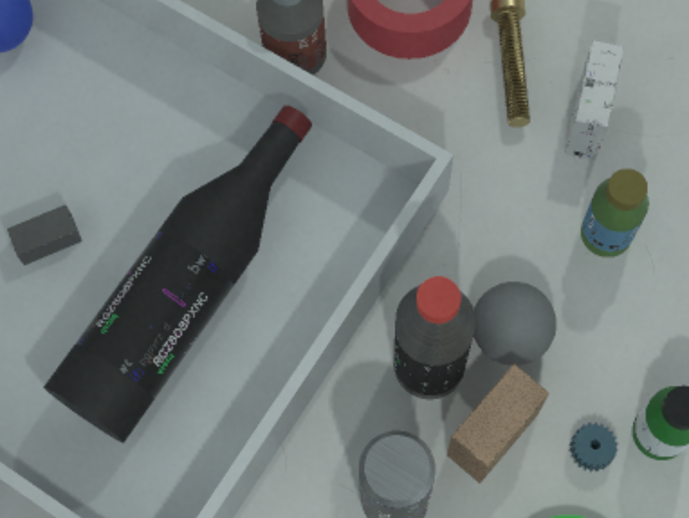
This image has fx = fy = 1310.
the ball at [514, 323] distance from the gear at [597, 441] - 114 mm.
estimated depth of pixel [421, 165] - 1073 mm.
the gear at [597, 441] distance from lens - 1022 mm.
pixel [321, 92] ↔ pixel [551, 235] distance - 227 mm.
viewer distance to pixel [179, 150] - 1129 mm.
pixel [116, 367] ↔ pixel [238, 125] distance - 259 mm.
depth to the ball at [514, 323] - 1006 mm.
